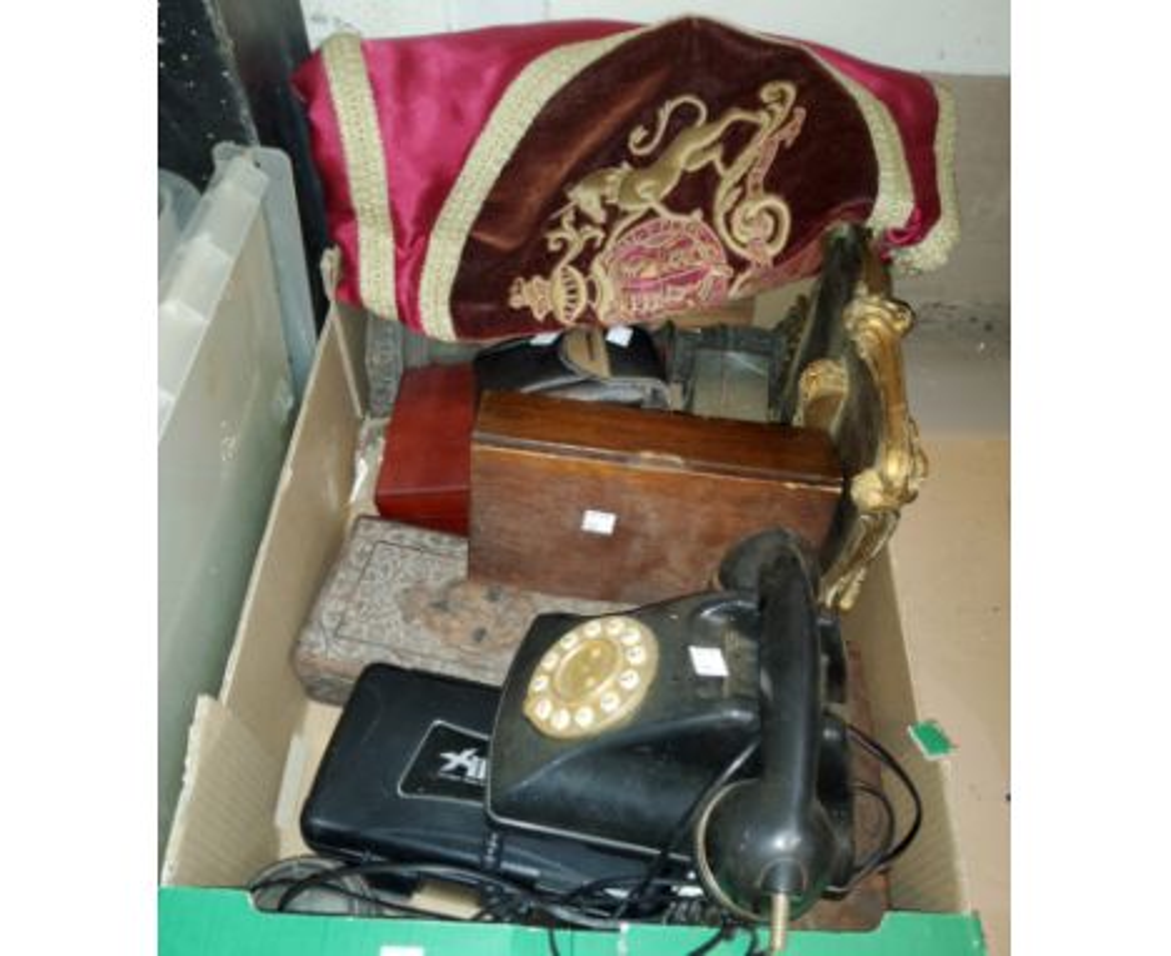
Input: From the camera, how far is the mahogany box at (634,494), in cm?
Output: 94 cm
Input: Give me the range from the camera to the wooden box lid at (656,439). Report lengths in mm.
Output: 935 mm
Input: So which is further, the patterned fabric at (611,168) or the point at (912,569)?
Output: the point at (912,569)
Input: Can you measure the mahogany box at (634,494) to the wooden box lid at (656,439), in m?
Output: 0.04 m
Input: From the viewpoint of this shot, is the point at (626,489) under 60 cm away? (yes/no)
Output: no
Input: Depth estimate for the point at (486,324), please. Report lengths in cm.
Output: 103 cm
